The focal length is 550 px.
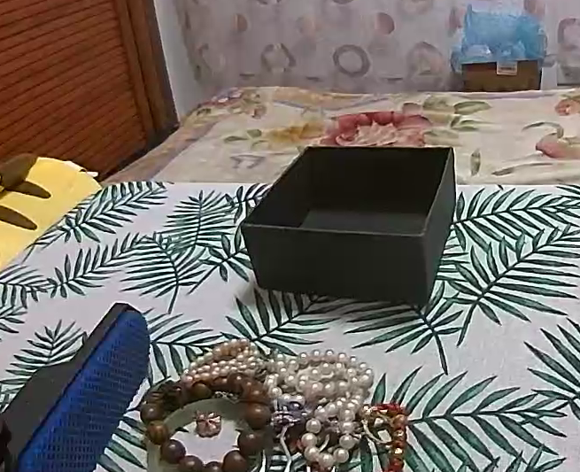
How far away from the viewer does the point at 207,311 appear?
39.4cm

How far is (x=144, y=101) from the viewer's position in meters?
1.511

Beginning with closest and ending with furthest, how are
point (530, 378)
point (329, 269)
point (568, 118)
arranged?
point (530, 378)
point (329, 269)
point (568, 118)

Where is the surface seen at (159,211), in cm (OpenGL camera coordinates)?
(-13.2, 2.3, -54.2)

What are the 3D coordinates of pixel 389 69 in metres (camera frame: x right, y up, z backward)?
(0.409, 0.694, -2.182)

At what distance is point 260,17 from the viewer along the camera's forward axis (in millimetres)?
2227

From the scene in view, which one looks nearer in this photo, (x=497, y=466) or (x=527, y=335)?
(x=497, y=466)

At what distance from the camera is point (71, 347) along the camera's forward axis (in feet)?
1.252

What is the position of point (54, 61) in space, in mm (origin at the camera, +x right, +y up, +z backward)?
(-566, 385, -1153)

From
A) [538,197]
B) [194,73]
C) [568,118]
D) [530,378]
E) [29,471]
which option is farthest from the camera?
[194,73]

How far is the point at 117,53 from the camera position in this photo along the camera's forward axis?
1369mm

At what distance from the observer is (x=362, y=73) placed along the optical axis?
2228 mm

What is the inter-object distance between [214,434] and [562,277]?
0.806ft

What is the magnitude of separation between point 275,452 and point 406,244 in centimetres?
14.6

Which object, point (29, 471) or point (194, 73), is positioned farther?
point (194, 73)

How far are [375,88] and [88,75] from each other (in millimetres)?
1329

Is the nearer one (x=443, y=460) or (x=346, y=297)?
(x=443, y=460)

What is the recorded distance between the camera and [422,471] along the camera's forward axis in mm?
249

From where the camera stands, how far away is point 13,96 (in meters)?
1.051

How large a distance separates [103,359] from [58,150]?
4.035 feet

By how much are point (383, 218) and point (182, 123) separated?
121.7 cm

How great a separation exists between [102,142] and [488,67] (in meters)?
1.366

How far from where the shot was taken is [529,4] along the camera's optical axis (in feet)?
6.102
